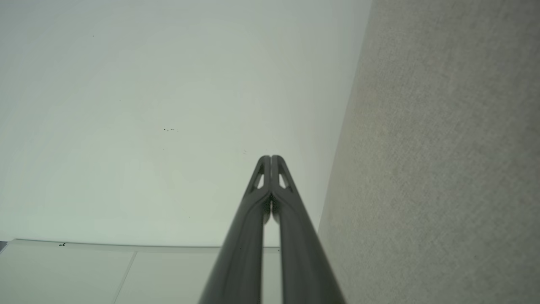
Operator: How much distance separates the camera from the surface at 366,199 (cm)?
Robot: About 27 centimetres.
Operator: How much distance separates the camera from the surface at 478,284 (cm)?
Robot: About 13 centimetres.
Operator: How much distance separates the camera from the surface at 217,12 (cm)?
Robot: About 42 centimetres.
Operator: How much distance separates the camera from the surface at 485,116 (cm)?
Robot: About 12 centimetres.
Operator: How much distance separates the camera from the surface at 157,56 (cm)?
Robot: About 45 centimetres.
